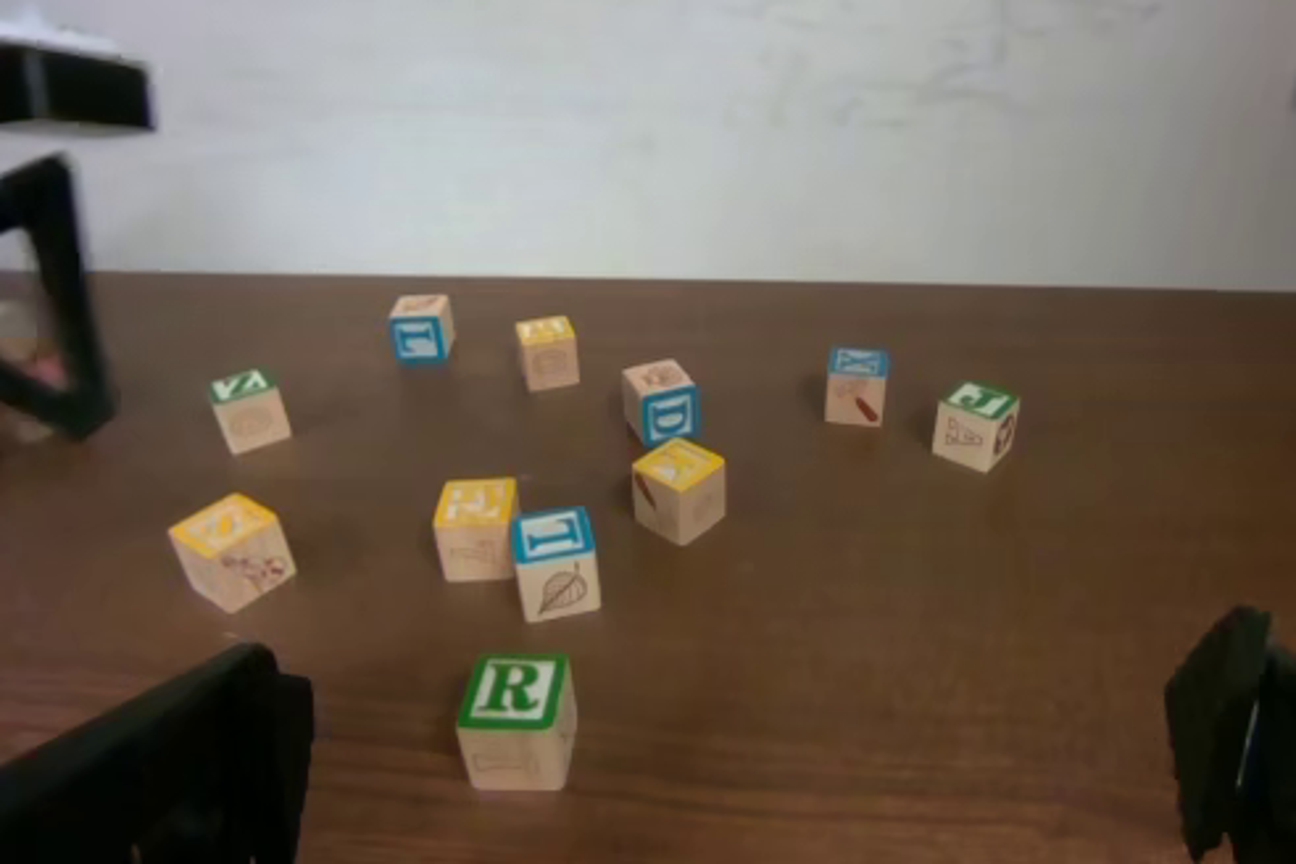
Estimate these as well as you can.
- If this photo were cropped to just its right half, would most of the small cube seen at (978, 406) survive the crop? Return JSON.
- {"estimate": "yes"}
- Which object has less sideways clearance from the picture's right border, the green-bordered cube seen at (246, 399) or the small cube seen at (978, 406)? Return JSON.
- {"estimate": "the small cube"}
